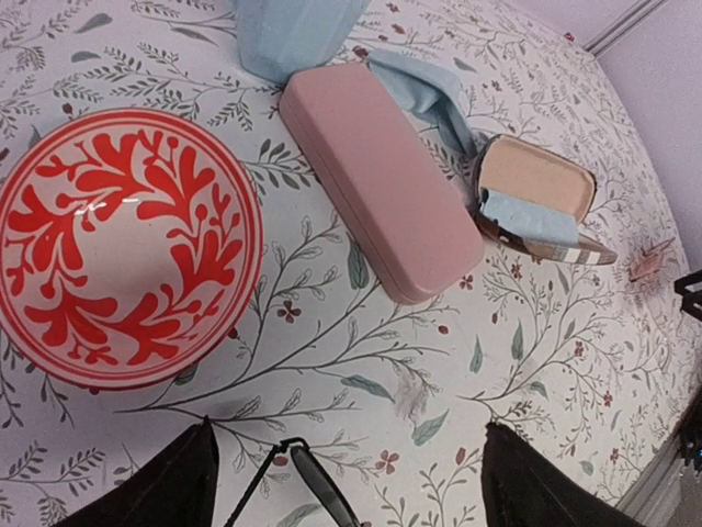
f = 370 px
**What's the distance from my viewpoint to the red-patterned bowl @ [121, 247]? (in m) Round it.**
Looks like 0.16 meters.

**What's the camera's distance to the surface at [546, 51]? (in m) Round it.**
About 0.49 meters.

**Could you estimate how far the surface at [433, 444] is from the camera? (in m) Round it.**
Roughly 0.21 meters from the viewpoint.

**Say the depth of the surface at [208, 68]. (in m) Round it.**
The depth is 0.23 meters.

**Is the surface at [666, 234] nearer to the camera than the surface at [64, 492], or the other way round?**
The nearer one is the surface at [64, 492].

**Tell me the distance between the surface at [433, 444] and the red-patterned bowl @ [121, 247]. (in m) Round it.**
About 0.21 meters.

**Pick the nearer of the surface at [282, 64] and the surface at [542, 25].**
The nearer one is the surface at [282, 64].

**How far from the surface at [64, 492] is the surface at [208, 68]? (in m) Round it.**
About 0.27 meters.

